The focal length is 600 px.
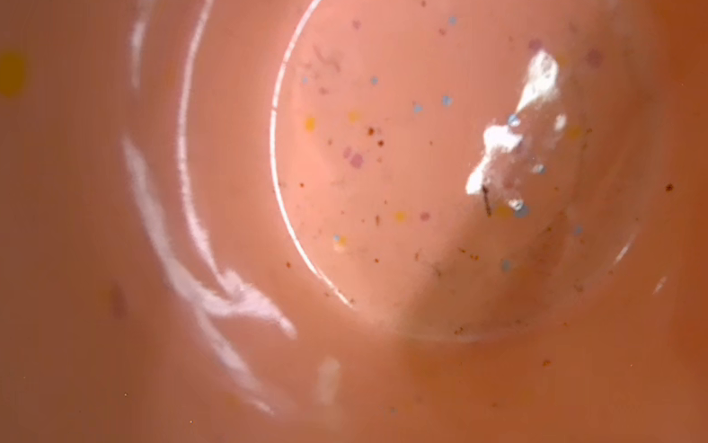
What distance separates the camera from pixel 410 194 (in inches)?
4.69

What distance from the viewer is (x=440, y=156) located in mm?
117

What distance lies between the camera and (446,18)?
0.360ft

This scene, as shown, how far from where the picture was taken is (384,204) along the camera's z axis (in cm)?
12.0

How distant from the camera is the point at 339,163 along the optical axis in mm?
119

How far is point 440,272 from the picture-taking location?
122 mm

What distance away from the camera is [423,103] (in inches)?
4.49

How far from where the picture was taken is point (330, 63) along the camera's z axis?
114mm
